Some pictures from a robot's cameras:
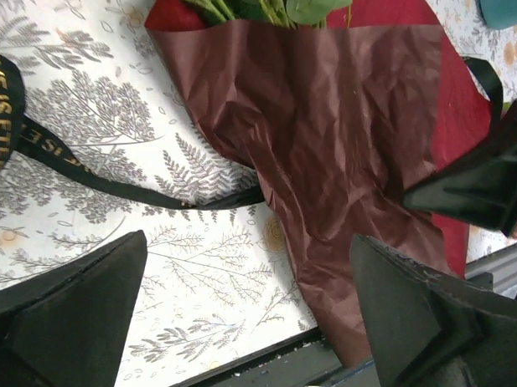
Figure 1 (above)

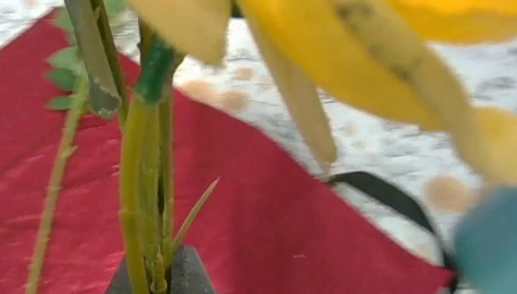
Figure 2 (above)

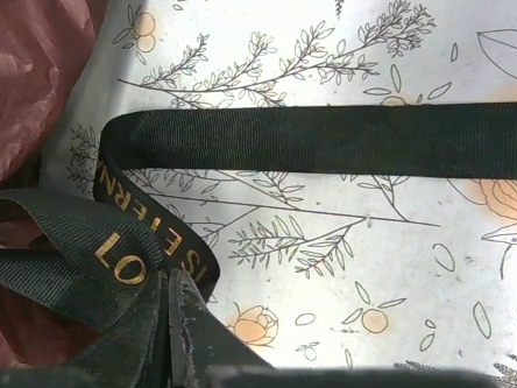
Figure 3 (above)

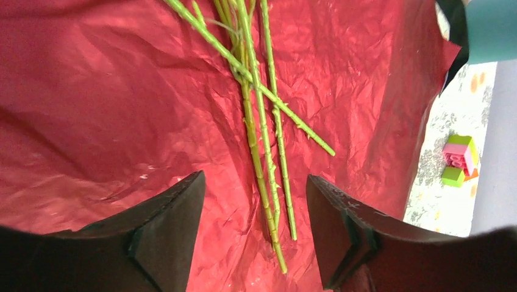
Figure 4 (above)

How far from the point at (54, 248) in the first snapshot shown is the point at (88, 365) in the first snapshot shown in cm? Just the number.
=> 17.7
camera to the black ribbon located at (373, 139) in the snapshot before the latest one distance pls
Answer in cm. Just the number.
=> 19.0
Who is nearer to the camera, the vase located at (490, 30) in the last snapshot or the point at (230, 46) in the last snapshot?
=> point at (230, 46) in the last snapshot
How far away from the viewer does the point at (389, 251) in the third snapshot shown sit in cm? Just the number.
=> 19.2
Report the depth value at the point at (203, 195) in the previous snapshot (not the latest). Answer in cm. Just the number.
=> 20.8
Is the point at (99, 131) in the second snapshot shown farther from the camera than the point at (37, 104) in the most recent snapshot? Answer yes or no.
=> yes
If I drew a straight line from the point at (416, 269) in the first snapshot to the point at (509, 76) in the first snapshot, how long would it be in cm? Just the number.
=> 70.3
